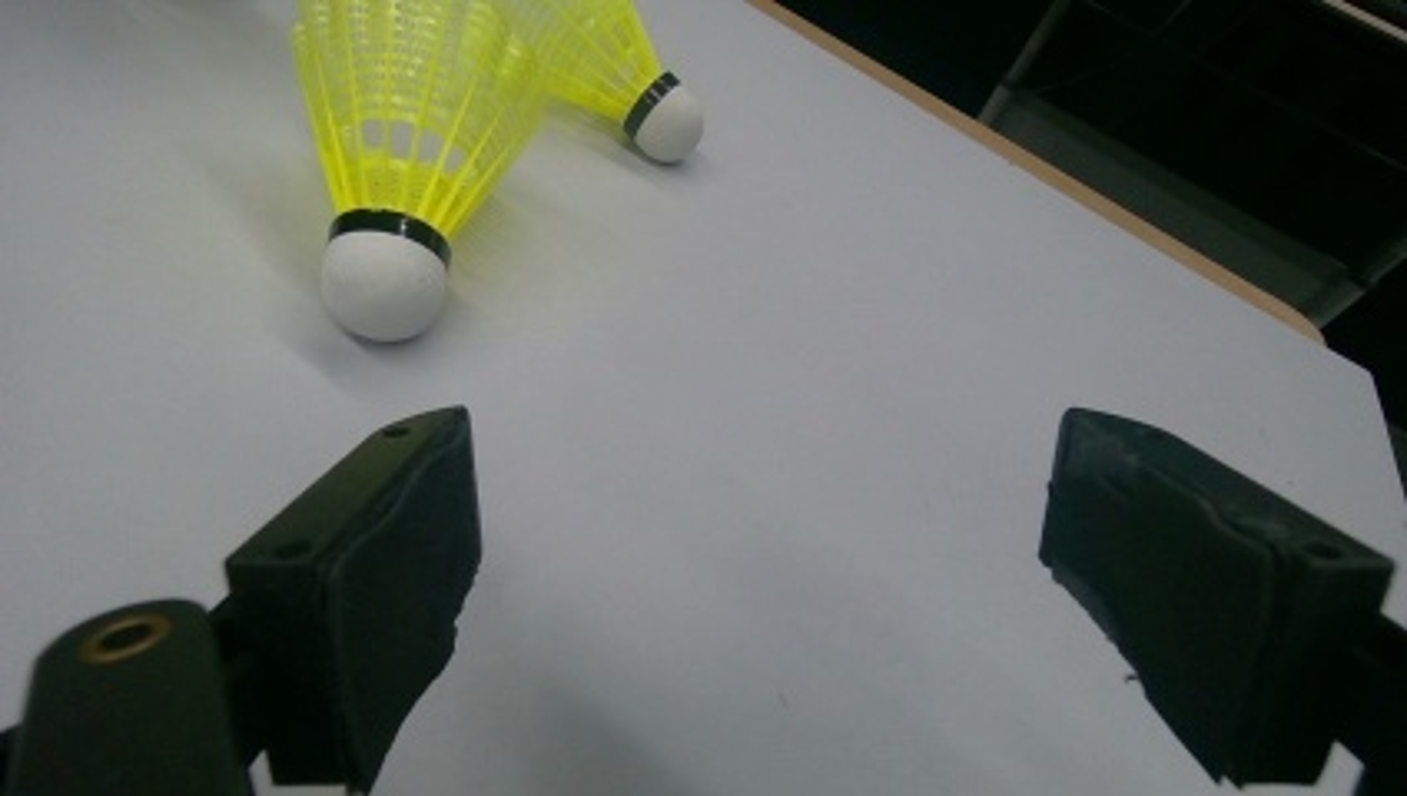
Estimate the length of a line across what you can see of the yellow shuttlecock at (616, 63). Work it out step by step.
True size ≈ 3.5 cm
Edges: (564, 98), (647, 44)
Size in the image = sqrt((647 - 564)^2 + (98 - 44)^2) = 99 px
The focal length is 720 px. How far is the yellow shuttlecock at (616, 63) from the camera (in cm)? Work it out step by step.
Distance from the camera = focal length * true size / size in the image = 720 * 3.5 / 99 = 25.5 cm
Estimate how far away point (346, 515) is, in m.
0.068
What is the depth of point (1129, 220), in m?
0.434
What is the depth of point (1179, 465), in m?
0.078
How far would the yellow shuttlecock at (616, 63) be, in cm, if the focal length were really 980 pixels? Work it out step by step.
Distance from the camera = focal length * true size / size in the image = 980 * 3.5 / 99 = 34.6 cm
